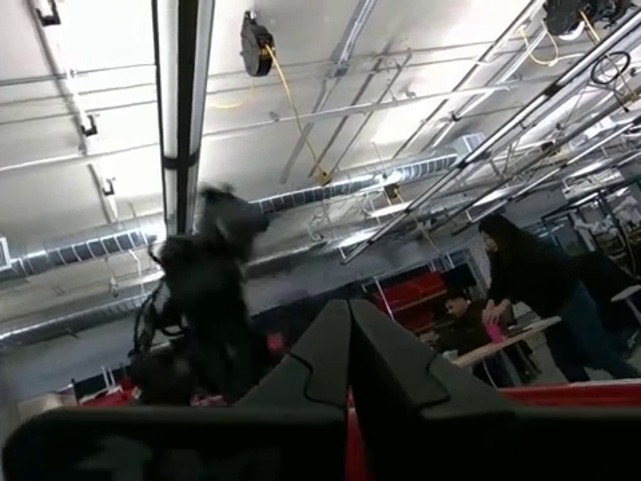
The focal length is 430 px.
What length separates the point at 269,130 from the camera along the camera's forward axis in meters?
3.424

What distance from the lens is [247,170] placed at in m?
3.821

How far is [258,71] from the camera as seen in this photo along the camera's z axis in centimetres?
251.2

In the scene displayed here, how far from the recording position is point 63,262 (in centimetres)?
355.7

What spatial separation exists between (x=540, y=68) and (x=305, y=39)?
2420 millimetres

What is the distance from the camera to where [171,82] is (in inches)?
64.65

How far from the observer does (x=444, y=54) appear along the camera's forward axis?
333.2 centimetres

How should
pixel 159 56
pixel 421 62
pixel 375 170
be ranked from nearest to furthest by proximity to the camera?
pixel 159 56 < pixel 421 62 < pixel 375 170

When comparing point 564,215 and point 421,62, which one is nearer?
point 421,62

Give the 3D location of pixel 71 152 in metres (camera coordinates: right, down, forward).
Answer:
(-1.715, -0.602, 2.889)

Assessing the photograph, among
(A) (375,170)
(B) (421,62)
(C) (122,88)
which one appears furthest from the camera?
(A) (375,170)

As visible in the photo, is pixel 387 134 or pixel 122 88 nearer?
pixel 122 88

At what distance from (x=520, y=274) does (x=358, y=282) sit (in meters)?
2.334

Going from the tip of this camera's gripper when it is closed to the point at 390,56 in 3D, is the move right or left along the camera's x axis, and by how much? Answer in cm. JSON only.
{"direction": "right", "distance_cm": 49.8}

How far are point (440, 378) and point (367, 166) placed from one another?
4480 mm

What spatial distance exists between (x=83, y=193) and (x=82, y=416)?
3.820 meters

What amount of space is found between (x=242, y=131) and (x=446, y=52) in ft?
5.488

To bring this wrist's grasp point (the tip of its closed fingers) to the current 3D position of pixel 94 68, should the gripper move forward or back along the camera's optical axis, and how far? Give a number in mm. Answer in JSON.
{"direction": "forward", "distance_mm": 2238}

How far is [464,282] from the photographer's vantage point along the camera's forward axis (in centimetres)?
462.3

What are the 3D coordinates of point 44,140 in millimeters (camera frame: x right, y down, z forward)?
(-1794, -647, 2719)

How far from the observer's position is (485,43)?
133.94 inches

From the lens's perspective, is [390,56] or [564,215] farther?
[564,215]

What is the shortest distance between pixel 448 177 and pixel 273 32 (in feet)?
9.804

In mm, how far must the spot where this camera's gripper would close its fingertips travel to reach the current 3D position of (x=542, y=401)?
402

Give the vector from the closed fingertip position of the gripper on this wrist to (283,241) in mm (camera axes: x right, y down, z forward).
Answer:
(-430, -11, 4804)

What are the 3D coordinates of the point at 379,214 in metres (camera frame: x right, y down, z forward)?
(0.684, -0.302, 5.063)

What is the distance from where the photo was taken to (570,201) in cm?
508.6
